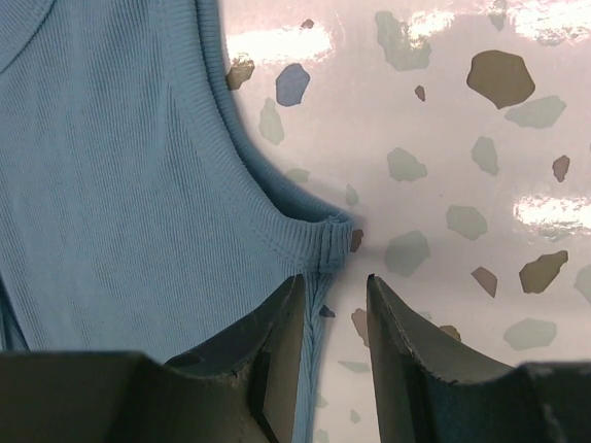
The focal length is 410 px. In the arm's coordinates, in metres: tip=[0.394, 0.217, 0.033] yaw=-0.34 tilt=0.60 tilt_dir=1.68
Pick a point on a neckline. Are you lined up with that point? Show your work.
Neckline: pixel (24, 22)
Going straight down, the gripper lands at: (347, 265)
Error right in the image ~ -0.137 m
Error up in the image ~ 0.095 m
Image right, in the arm's axes = (cos(yaw), sin(yaw)) = (cos(-0.34), sin(-0.34)) = (0.943, -0.333)
Image up, in the arm's axes = (-sin(yaw), cos(yaw)) = (0.333, 0.943)
Move = error right * image right + error up * image up = -0.137 * (0.943, -0.333) + 0.095 * (0.333, 0.943) = (-0.098, 0.135) m
New position = tip + move = (0.394, 0.217) + (-0.098, 0.135) = (0.296, 0.352) m
Distance to move = sqrt((-0.098)**2 + 0.135**2) = 0.167 m
Lined up (within 0.02 m)? 0.167 >= 0.02, so no
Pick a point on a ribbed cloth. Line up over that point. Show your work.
Ribbed cloth: pixel (149, 228)
Going straight down, the gripper lands at: (347, 265)
Error right in the image ~ -0.097 m
Error up in the image ~ 0.006 m
Image right, in the arm's axes = (cos(yaw), sin(yaw)) = (cos(-0.34), sin(-0.34)) = (0.943, -0.333)
Image up, in the arm's axes = (-sin(yaw), cos(yaw)) = (0.333, 0.943)
Move = error right * image right + error up * image up = -0.097 * (0.943, -0.333) + 0.006 * (0.333, 0.943) = (-0.089, 0.038) m
New position = tip + move = (0.394, 0.217) + (-0.089, 0.038) = (0.305, 0.255) m
Distance to move = sqrt((-0.089)**2 + 0.038**2) = 0.097 m
Lined up before moving (within 0.02 m)? 0.097 >= 0.02, so no
